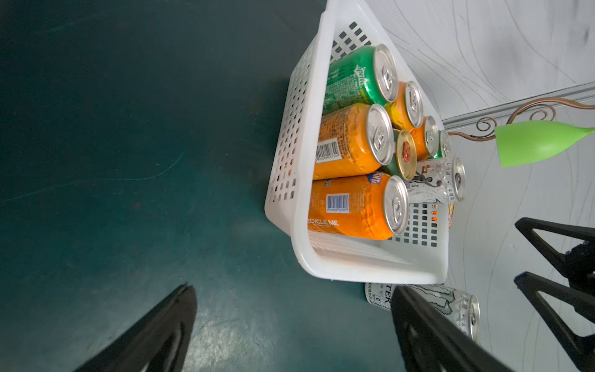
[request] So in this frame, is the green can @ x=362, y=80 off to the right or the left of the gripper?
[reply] right
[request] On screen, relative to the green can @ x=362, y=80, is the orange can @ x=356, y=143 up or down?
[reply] down
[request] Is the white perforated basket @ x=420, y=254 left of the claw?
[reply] no
